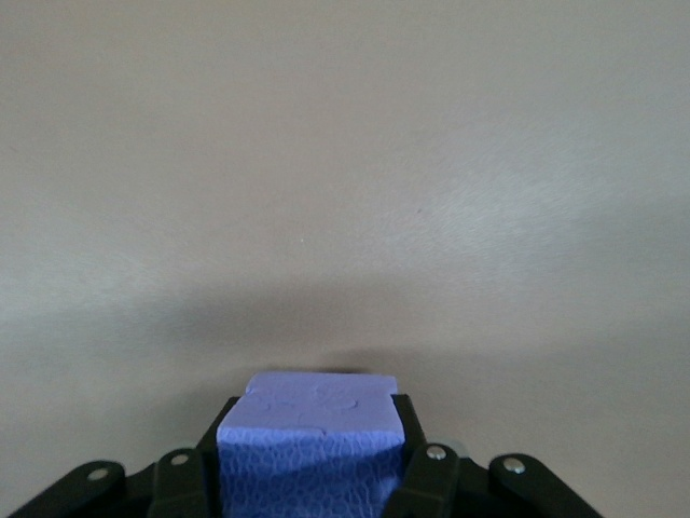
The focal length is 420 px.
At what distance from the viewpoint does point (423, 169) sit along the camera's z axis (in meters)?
0.207

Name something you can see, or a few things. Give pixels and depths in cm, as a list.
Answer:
- purple block (313,395): 15.0 cm

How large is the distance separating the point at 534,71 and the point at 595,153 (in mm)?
50

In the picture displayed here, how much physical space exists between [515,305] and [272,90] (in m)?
0.163

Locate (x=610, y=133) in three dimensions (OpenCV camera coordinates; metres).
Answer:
(0.129, -0.062, 0.203)

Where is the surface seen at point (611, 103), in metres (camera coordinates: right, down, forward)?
(0.130, -0.077, 0.203)

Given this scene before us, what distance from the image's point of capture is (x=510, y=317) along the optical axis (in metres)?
0.205

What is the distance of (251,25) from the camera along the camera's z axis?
0.212 m

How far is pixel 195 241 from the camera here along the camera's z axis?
21.3cm

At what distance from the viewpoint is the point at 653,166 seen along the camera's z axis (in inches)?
7.94

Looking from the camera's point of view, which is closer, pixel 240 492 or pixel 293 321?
pixel 240 492

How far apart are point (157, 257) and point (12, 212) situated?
3.25 inches

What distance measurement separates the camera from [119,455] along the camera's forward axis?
0.215m

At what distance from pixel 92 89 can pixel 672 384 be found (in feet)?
1.075

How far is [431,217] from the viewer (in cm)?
20.7

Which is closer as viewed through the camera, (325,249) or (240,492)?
(240,492)

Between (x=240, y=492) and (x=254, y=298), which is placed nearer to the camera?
(x=240, y=492)

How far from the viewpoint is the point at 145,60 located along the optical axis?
21.4 cm
